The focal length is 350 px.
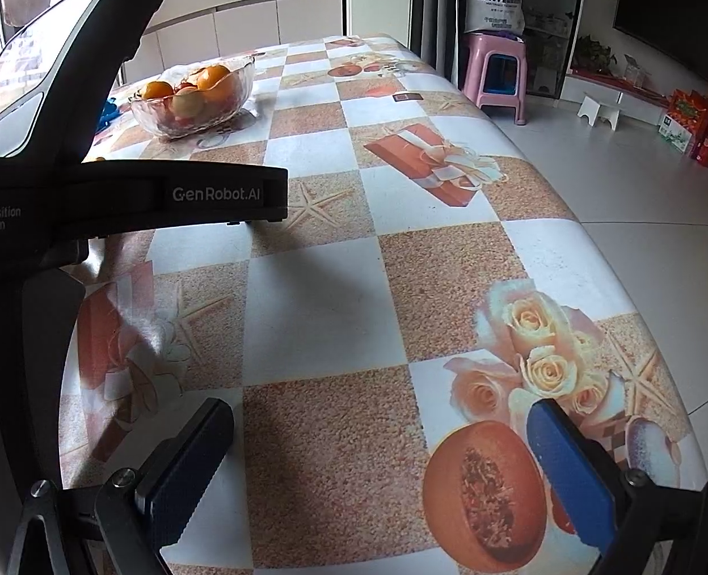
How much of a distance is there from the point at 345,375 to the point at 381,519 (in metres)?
0.05

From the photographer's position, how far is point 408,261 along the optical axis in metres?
0.15

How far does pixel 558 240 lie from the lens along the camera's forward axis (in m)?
0.15

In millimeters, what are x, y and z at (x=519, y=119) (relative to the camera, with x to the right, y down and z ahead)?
(828, -875, 1488)

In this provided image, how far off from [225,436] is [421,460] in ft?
0.21

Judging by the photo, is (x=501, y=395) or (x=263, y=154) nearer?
(x=501, y=395)

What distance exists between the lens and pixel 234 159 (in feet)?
0.75

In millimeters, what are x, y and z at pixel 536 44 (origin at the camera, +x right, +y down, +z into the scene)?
(1023, -1448, 1462)

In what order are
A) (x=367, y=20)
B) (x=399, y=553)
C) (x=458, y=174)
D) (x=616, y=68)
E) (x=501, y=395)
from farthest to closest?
1. (x=616, y=68)
2. (x=367, y=20)
3. (x=458, y=174)
4. (x=501, y=395)
5. (x=399, y=553)

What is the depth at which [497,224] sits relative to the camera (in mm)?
161

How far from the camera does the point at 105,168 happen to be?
66 millimetres

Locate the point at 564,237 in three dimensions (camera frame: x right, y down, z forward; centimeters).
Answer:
(10.7, -2.7, 15.5)

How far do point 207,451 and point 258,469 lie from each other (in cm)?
2.0

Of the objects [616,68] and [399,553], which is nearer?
[399,553]

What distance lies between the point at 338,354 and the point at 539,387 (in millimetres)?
74

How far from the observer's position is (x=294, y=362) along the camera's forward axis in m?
0.12

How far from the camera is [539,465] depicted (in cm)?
9.0

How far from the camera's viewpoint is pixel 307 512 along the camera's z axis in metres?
0.09

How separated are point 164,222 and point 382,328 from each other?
0.09 metres

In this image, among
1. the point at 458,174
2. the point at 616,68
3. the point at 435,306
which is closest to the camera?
the point at 435,306

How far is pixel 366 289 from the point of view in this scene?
0.14 meters

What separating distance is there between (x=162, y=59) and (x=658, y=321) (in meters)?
2.21
